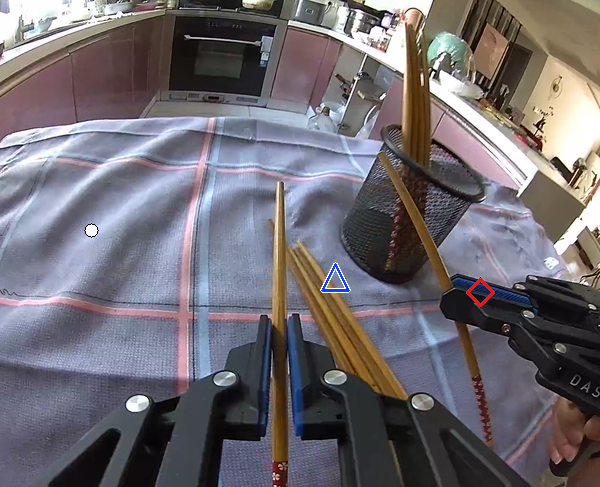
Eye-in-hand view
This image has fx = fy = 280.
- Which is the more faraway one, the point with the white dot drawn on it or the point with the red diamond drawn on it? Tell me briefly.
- The point with the white dot drawn on it is farther.
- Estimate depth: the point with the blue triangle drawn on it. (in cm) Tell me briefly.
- About 20.9 cm from the camera.
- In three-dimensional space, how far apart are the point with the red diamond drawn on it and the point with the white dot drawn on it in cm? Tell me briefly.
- Somewhere around 25.4 cm.
